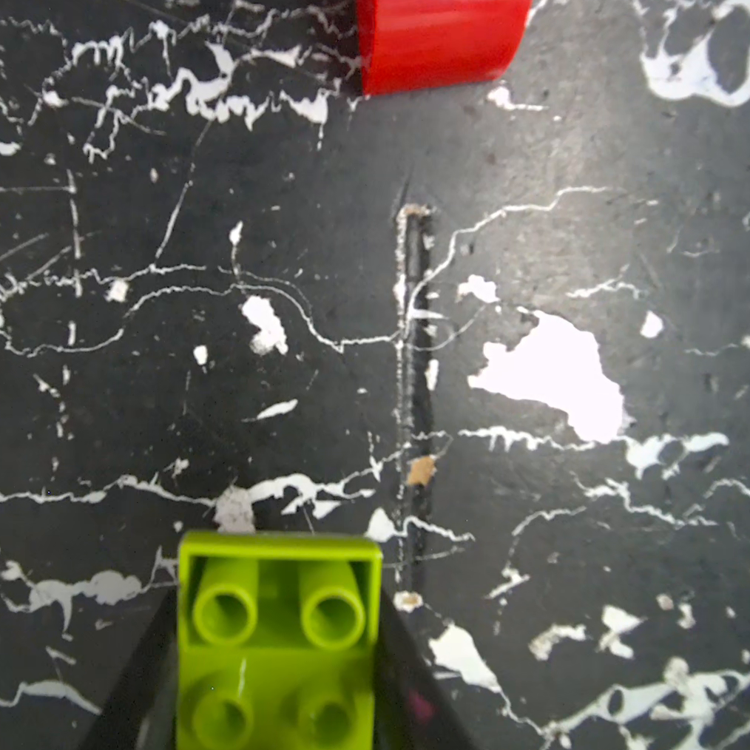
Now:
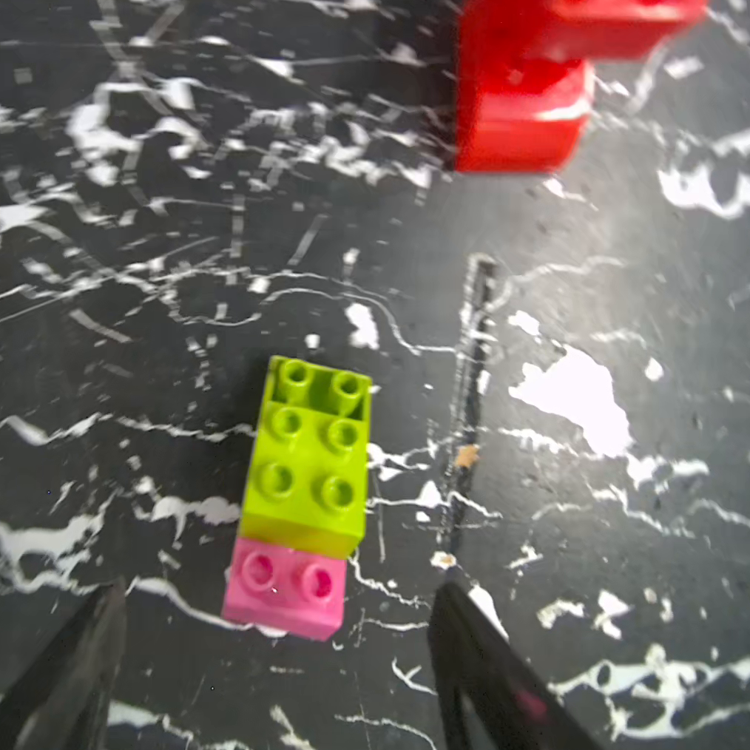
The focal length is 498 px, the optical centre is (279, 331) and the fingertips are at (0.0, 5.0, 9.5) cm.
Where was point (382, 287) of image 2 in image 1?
[285, 269]
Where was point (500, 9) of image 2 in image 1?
out of view
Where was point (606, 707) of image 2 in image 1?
[621, 737]
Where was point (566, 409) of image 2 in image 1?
[542, 392]
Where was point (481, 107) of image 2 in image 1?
out of view
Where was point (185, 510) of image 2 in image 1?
[69, 594]
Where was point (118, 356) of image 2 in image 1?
out of view
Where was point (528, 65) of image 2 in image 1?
out of view
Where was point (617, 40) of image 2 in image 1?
out of view
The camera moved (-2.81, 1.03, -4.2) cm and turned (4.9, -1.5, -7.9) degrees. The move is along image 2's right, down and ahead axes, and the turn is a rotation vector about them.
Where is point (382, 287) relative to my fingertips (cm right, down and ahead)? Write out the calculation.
Same point in image 1: (285, 269)
Lens distortion: small
Corrected for the turn = (285, 269) rotated by (-4.9, 1.5, 7.9) degrees = (303, 314)
Shift in x = 303 − 382 = -79 px
Pixels from centre = 303 − 279 = 24 px
Depth = (focal length × move right − pixels from centre × move ahead) / shift = (498 × (-2.81) − 24 × (-4.2)) / (-79) = (-1399.38 − (-100.8)) / (-79) = -1298.58 / (-79) = 16.4 cm
Right of the camera = (x − centre x) × depth / focal length = (382 − 279) × 16.4 / 498 = 3.4 cm
Down from the camera = (y − centre y) × depth / focal length = (287 − 331) × 16.4 / 498 = -1.4 cm
From the fingertips = (right, down, depth) − fingertips = (3.4, -1.4, 16.4) − (0.0, 5.0, 9.5) = (3.4, -6.4, 6.9) cm
Between the fingers? no
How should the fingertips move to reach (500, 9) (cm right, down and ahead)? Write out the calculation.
Same point in image 1: out of view, so can't triangulate
Estimated depth ≈ 13.2 cm
Right of the camera ≈ 5.9 cm
Down from the camera ≈ -8.0 cm
From the fingertips = (right, down, depth) − fingertips = (5.9, -8.0, 13.2) − (0.0, 5.0, 9.5) = (5.9, -13.0, 3.7) cm
Between the fingers? no
